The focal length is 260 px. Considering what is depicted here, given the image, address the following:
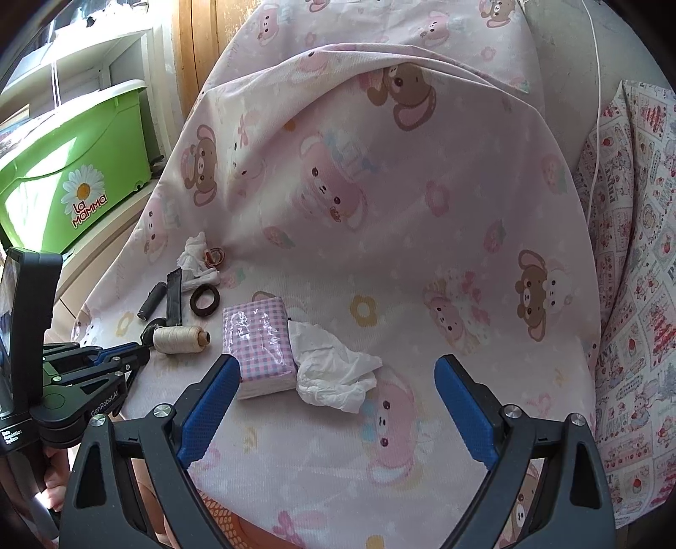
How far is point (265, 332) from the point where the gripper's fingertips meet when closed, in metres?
0.076

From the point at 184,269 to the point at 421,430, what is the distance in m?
0.272

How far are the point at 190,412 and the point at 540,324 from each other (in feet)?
0.953

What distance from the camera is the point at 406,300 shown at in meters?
0.236

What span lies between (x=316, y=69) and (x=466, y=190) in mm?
139

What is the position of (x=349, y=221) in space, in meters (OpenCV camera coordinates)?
(0.010, -0.053, 0.214)

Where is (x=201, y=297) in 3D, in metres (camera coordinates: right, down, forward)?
(-0.144, 0.013, 0.247)

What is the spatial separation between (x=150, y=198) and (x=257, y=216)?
16.4 cm

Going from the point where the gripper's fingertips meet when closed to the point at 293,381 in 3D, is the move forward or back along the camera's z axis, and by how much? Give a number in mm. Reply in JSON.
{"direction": "forward", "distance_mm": 39}

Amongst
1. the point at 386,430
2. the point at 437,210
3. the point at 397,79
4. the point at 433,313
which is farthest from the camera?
the point at 433,313

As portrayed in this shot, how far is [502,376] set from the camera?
17.5cm

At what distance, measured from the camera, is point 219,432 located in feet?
0.497

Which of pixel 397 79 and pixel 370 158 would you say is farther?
pixel 370 158

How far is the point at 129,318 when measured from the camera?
22.5 centimetres

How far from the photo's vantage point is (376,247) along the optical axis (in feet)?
0.731

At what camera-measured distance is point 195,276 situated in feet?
0.833

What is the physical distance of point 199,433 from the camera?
6.5cm

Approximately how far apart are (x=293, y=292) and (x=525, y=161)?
239mm

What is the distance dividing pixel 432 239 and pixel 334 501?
205mm

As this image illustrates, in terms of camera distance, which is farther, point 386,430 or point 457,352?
point 457,352

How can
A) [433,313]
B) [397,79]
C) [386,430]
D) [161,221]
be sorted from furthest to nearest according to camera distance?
1. [161,221]
2. [433,313]
3. [386,430]
4. [397,79]

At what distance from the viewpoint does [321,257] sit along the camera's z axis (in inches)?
9.79

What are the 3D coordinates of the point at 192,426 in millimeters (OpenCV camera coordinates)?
(-45, 43, 62)

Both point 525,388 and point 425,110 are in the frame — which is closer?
point 425,110

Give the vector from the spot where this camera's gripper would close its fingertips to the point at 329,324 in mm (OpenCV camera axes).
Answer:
(-8, -2, 93)

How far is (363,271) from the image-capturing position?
9.54 inches

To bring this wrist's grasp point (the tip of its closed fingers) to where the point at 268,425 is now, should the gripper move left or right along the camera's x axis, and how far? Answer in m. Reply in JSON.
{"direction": "left", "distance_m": 0.050}
